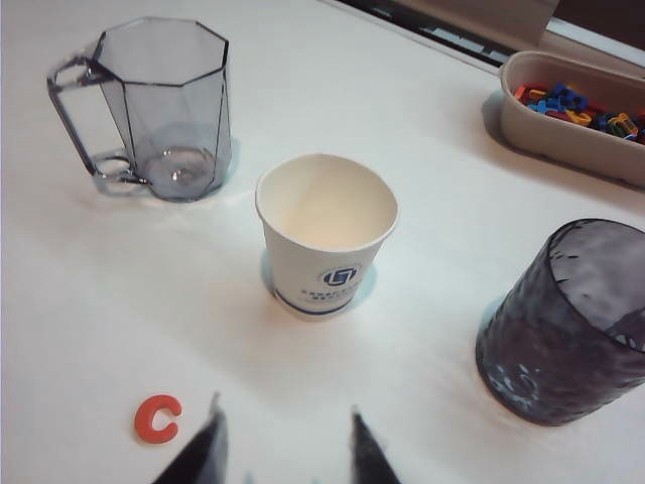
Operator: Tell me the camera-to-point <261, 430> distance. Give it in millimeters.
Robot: 242 mm.
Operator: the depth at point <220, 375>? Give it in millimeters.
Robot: 258 mm.
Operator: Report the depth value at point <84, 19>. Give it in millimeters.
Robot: 478 mm.
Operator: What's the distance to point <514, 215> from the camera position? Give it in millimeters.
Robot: 366 mm.
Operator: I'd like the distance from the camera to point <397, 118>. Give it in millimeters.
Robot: 431 mm.
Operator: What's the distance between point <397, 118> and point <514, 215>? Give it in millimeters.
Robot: 142 mm.
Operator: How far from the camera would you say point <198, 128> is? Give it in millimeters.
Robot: 289 mm.
